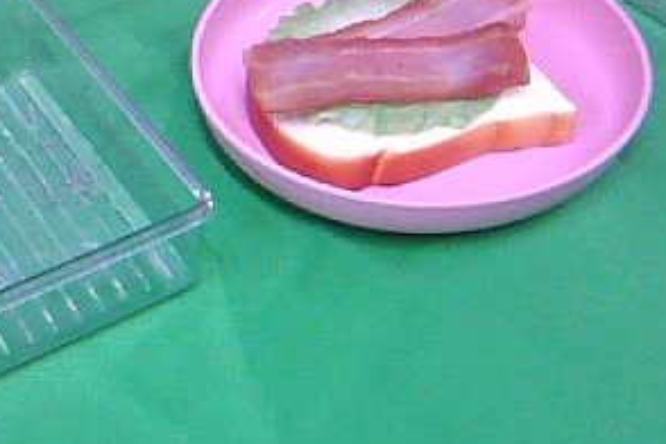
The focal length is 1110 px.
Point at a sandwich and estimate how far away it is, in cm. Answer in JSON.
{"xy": [377, 84], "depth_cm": 50.8}
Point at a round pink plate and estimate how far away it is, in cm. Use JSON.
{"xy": [583, 39], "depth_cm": 54.9}
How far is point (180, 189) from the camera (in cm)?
45.6
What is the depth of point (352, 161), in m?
0.494
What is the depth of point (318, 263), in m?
0.481
